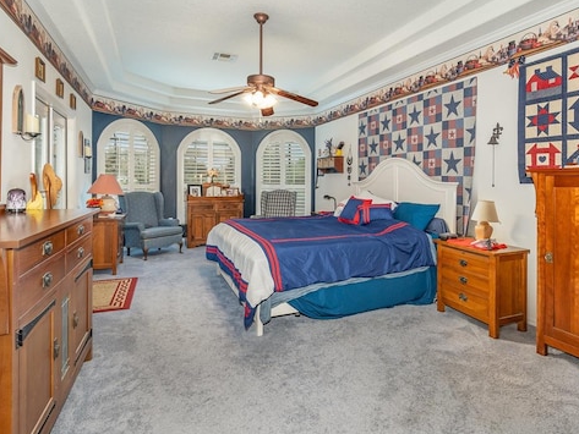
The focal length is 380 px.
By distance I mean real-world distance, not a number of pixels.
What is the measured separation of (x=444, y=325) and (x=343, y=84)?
12.5 feet

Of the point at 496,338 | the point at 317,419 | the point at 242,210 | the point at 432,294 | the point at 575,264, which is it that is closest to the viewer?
the point at 317,419

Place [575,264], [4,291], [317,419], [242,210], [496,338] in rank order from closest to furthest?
[4,291]
[317,419]
[575,264]
[496,338]
[242,210]

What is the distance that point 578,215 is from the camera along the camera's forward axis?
2.37 metres

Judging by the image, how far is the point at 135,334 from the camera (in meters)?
3.18

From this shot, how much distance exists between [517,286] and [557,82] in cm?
172

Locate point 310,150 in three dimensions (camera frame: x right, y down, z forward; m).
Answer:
(0.43, -1.32, 7.58)

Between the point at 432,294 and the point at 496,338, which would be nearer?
the point at 496,338

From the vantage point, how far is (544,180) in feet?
8.37

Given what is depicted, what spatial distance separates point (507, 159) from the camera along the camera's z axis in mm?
3417

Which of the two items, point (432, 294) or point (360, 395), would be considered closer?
point (360, 395)

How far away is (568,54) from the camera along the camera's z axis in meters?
2.84

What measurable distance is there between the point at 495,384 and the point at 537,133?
2.10 meters

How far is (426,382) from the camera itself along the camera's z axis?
2337mm

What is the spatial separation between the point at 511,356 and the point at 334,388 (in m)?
1.35

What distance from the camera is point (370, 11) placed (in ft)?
12.0

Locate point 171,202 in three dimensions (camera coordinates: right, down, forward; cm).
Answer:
(-225, -29, 759)

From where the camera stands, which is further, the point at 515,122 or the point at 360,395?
the point at 515,122

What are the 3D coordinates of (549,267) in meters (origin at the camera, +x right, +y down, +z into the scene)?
(1.83, 0.35, 2.58)

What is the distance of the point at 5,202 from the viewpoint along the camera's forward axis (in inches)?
113

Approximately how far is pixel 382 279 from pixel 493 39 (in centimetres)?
253

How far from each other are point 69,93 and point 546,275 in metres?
5.42

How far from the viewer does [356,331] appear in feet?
10.4
